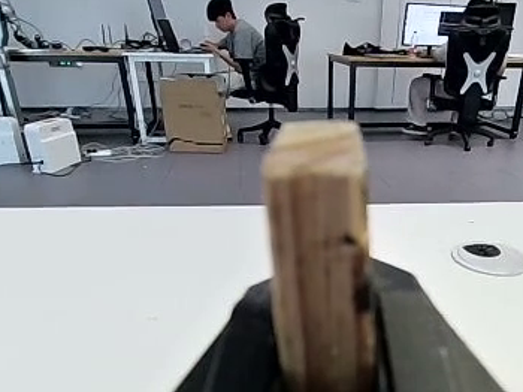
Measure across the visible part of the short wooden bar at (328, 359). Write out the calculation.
Physical span ≈ 1.4 cm
Edge pixels: (279, 363), (376, 357)
Span in the image = sqrt((376 - 279)^2 + (363 - 357)^2) = 97 px
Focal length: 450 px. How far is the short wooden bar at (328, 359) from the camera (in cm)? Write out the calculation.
Distance = focal length * physical span / span in the image = 450 * 1.4 / 97 = 6.5 cm
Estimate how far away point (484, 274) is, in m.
0.315
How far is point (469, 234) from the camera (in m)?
0.370
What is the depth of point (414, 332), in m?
0.066
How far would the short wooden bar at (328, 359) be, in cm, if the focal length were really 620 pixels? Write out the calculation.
Distance = focal length * physical span / span in the image = 620 * 1.4 / 97 = 8.9 cm
